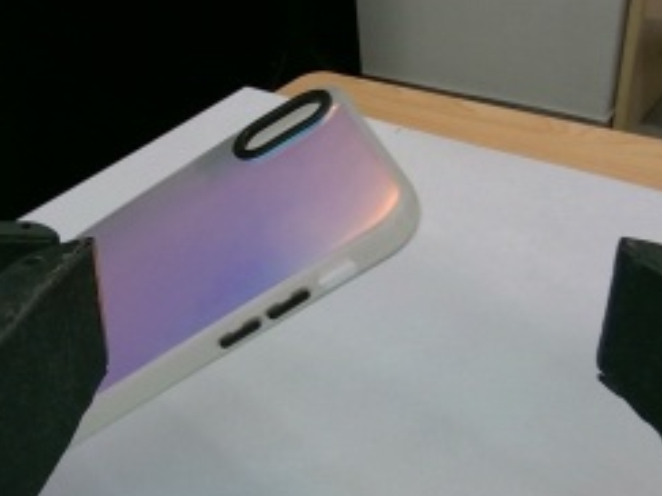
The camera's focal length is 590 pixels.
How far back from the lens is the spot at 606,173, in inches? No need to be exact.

Around 17 inches

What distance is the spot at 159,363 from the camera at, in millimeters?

Around 132 millimeters

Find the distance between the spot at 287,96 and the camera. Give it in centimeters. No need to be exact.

Around 60 centimeters

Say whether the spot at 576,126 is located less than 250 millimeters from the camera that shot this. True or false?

False

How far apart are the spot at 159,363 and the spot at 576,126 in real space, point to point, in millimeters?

Around 449 millimeters

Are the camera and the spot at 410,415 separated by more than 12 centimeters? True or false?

True

